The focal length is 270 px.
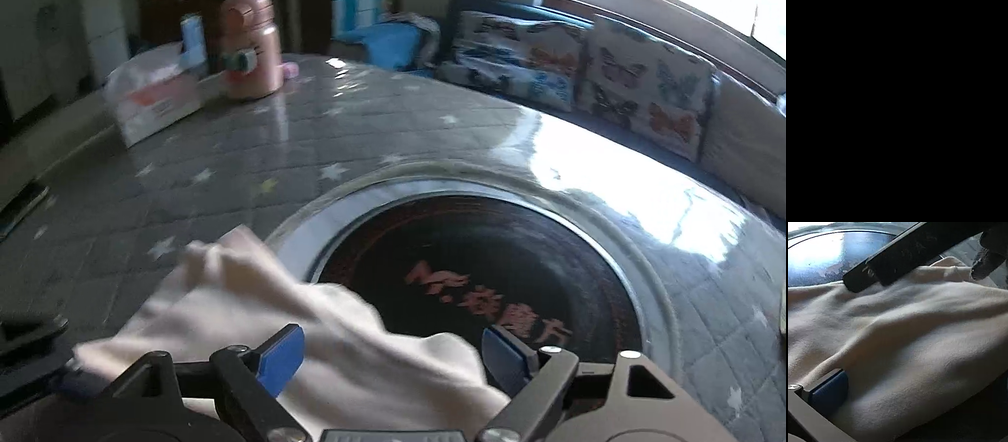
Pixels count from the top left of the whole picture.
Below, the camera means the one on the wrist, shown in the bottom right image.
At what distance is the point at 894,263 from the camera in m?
0.159

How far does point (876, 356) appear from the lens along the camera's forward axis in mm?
167

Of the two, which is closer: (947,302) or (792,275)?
(947,302)

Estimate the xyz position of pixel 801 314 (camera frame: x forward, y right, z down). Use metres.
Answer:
(0.193, -0.072, -0.012)

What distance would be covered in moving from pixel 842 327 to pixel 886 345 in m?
0.038

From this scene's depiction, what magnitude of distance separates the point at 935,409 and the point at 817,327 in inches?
3.81

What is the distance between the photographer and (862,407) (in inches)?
5.66

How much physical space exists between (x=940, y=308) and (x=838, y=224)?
30.0 cm

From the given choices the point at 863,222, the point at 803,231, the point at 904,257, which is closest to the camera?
the point at 904,257

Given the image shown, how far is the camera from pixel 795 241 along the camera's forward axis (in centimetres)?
36.2

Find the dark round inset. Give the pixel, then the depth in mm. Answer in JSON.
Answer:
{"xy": [810, 259], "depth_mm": 320}

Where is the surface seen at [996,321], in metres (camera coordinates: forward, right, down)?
(0.191, 0.072, -0.008)

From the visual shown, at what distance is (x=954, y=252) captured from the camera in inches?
14.67

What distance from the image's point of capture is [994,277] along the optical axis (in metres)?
0.324

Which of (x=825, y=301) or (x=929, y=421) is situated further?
(x=825, y=301)

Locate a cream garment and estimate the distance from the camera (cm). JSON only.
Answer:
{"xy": [890, 335], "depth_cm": 17.7}

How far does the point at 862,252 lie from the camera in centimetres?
34.5

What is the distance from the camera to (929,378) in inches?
6.11

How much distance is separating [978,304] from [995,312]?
15mm
